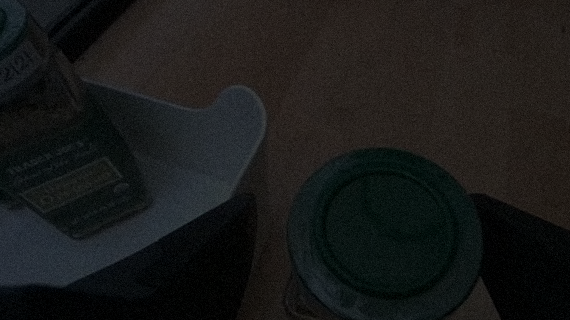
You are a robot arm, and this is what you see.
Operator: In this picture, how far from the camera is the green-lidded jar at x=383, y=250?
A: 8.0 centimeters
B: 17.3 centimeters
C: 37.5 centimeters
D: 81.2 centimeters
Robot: A
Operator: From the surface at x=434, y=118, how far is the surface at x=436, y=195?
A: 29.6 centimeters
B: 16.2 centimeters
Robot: B
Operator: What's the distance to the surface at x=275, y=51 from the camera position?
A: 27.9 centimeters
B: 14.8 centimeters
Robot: A
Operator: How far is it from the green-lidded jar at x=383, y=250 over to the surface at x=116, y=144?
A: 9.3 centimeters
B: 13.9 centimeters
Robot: B
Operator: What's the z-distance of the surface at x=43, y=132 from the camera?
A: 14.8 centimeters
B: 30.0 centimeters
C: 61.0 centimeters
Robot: A
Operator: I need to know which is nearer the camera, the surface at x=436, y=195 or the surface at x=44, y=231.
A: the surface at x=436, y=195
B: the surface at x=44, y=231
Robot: A
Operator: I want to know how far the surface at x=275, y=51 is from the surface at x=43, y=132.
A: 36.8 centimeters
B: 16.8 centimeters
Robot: B
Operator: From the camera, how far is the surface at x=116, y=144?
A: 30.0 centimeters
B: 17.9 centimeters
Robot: B
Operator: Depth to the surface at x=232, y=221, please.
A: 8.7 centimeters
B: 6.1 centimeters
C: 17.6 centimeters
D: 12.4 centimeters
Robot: A
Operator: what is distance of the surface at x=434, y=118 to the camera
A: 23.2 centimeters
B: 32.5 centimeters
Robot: A
